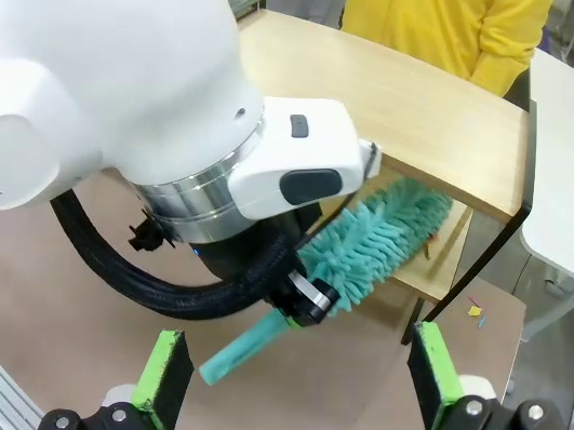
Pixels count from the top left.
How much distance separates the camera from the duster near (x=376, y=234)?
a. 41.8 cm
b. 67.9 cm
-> a
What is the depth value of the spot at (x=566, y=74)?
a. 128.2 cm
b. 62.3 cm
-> a
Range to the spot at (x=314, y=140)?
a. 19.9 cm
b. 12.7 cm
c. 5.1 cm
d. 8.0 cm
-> a
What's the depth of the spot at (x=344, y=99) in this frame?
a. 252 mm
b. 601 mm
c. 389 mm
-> c
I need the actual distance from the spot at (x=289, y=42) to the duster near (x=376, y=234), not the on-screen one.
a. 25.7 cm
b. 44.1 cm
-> a
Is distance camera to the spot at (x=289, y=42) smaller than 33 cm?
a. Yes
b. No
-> b
